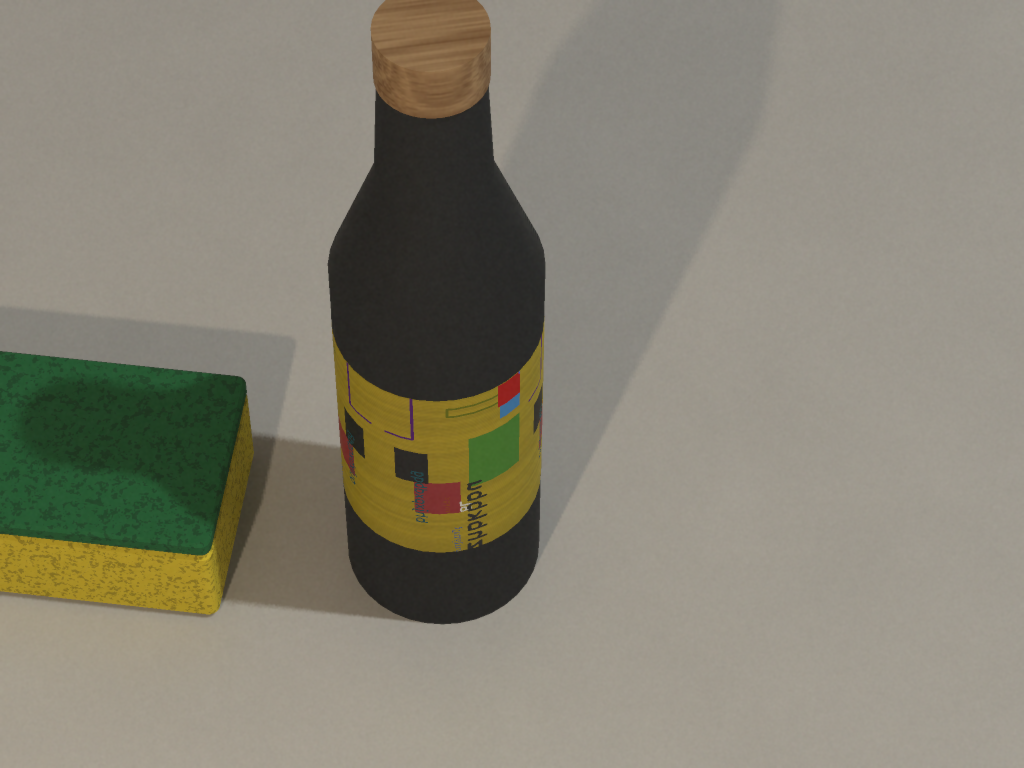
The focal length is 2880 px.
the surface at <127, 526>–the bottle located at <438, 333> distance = 14 centimetres.
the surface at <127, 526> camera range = 86 centimetres.
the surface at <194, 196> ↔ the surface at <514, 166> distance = 11 centimetres.
